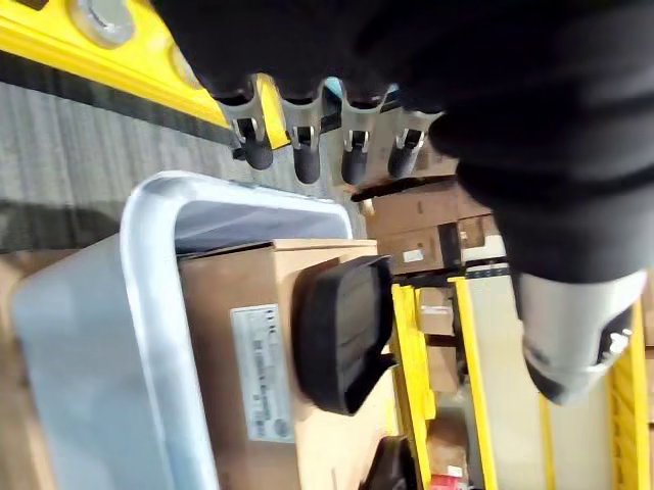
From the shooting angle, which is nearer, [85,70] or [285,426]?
[285,426]

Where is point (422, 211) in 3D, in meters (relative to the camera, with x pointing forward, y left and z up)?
(1.825, -0.508, 0.310)

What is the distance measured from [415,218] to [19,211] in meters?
1.673

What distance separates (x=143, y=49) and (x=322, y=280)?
1.730 ft

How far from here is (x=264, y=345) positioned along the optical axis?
0.243 meters

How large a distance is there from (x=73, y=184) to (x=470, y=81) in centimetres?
73.1

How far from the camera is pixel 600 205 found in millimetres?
61

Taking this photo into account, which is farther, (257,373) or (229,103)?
(257,373)

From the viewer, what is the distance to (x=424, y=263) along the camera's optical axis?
1835 millimetres

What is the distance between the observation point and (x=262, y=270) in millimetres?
237

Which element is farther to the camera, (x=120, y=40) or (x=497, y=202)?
(x=120, y=40)

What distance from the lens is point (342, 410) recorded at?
0.806ft

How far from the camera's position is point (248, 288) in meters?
0.243

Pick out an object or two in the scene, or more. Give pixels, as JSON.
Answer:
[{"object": "white sticker", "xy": [263, 373]}]

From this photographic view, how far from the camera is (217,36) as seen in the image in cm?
6.9

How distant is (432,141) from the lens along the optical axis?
0.079 metres

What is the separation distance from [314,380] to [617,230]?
213mm

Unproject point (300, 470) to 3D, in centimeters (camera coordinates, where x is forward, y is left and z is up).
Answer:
(24.6, 2.6, -15.9)
